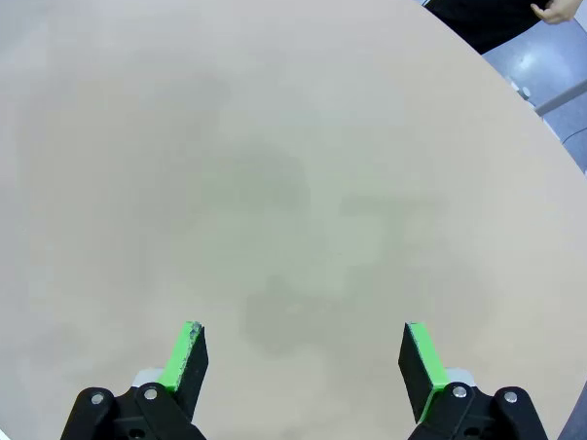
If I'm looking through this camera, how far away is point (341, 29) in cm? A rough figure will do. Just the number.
28
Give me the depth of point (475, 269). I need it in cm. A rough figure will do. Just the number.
27
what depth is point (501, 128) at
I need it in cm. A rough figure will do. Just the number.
30
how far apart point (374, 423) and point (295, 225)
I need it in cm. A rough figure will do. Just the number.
17
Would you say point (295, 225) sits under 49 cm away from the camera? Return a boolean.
true
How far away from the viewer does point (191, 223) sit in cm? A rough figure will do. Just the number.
24
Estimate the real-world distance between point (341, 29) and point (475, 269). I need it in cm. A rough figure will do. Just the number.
24
